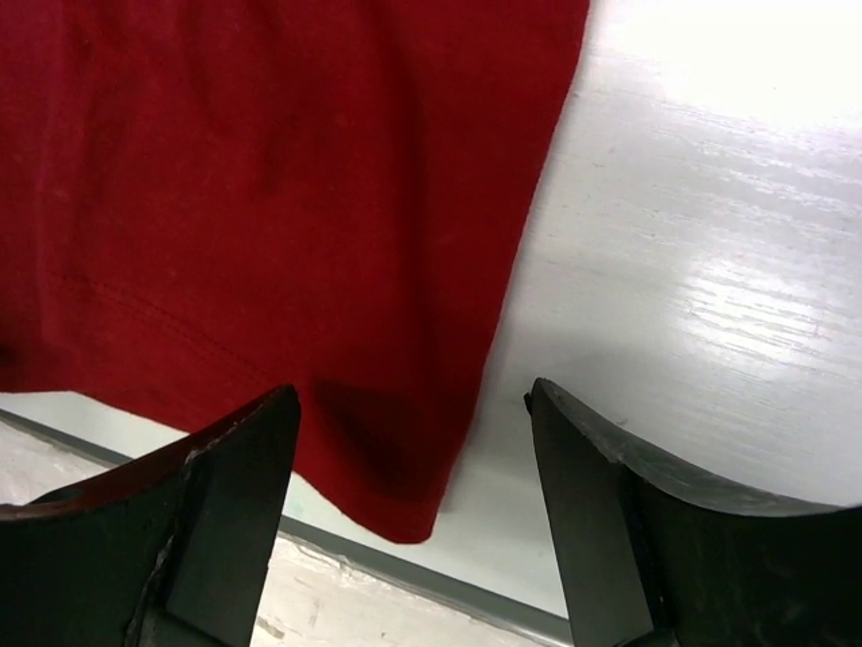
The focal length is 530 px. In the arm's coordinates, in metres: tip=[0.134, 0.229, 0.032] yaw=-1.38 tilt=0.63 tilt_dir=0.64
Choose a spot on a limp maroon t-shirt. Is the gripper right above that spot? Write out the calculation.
Limp maroon t-shirt: pixel (259, 194)
Spot straight below the gripper: (421, 387)
Offset right in the picture ≈ -0.046 m
Offset up in the picture ≈ 0.055 m
Picture right, in the arm's axes = (cos(yaw), sin(yaw)) = (cos(-1.38), sin(-1.38)) = (0.190, -0.982)
Picture up, in the arm's axes = (-sin(yaw), cos(yaw)) = (0.982, 0.190)
Move = offset right × picture right + offset up × picture up = -0.046 × (0.190, -0.982) + 0.055 × (0.982, 0.190) = (0.045, 0.056) m
Goal = tip + move = (0.134, 0.229) + (0.045, 0.056) = (0.179, 0.285) m
Length of the move = √(0.045² + 0.056²) = 0.072 m
Lined up (within 0.02 m)? 0.072 ≥ 0.02, so no
